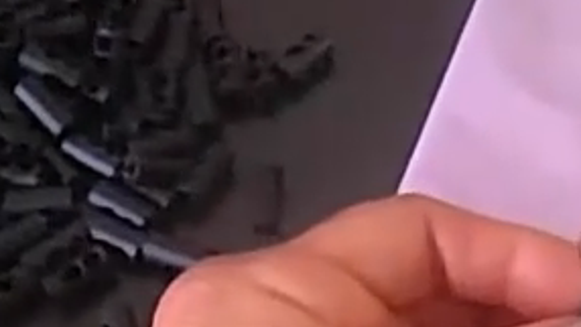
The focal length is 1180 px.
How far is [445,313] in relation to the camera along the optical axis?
25.2 cm

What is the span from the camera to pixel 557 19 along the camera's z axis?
35.2cm

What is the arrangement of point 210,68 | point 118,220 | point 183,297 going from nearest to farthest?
point 183,297 < point 118,220 < point 210,68

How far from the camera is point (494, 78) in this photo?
1.118ft

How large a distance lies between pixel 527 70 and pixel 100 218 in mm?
130

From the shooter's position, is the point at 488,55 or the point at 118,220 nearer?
the point at 118,220

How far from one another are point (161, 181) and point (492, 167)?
9.1 centimetres

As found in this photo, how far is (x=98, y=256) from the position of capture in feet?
1.00

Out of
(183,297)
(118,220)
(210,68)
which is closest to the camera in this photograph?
(183,297)

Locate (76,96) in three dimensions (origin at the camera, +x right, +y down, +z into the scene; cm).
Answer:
(-5.9, -1.8, 32.9)

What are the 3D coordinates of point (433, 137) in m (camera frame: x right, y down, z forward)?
(0.040, -0.007, 0.330)

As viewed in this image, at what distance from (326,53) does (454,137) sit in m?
0.05

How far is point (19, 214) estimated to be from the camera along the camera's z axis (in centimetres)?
31.2

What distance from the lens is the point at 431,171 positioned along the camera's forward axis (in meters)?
0.32

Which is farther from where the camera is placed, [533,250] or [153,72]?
[153,72]

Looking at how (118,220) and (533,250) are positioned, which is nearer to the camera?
(533,250)

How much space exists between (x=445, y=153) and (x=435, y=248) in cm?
9.0

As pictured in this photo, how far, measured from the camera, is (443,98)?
33.6cm

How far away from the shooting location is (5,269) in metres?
0.30

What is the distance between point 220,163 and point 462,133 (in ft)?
0.22

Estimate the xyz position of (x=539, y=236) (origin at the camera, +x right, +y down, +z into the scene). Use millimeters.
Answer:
(51, 15, 240)

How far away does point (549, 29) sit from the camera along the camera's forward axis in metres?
0.35

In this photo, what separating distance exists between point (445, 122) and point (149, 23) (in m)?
0.09
